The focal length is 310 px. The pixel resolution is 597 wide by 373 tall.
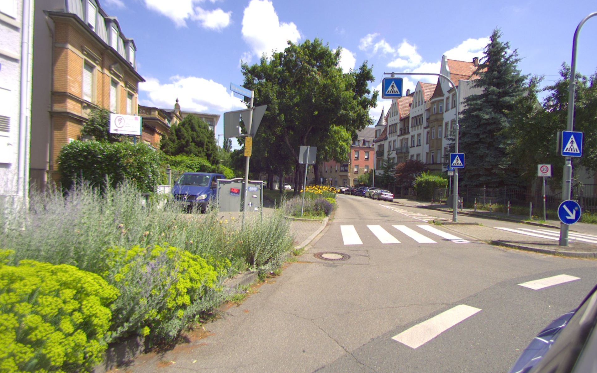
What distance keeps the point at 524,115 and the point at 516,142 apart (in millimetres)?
6831

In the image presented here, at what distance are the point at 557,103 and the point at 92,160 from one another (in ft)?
78.9

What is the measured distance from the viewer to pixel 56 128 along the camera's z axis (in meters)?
13.2

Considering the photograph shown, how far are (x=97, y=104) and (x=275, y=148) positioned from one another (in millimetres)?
21529

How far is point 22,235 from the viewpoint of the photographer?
2.76 metres

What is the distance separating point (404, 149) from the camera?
56829 millimetres

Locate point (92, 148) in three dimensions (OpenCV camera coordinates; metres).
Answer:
(-8.12, -1.45, 12.13)

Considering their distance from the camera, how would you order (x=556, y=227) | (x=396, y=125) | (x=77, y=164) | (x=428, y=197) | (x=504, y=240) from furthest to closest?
1. (x=396, y=125)
2. (x=428, y=197)
3. (x=556, y=227)
4. (x=77, y=164)
5. (x=504, y=240)

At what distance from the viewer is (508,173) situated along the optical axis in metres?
24.7

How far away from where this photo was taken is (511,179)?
24654mm

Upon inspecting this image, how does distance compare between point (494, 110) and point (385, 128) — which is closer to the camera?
point (494, 110)

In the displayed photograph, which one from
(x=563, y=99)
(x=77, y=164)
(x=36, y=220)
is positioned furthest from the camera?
(x=563, y=99)

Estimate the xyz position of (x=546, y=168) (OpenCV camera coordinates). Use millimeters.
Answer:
(12445, -869, 15746)

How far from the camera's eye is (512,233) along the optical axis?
10575 millimetres

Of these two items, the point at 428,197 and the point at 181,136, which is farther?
the point at 428,197

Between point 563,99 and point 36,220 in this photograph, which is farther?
point 563,99

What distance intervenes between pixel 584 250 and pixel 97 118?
684 inches

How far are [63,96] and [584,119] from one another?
26.1 metres

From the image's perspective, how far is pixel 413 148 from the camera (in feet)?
174

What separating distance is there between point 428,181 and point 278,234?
29770 mm

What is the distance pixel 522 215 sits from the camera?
18.5m

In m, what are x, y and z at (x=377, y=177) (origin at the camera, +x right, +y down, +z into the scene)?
(14.52, -1.54, 57.28)

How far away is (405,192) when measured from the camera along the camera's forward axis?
43.4 meters
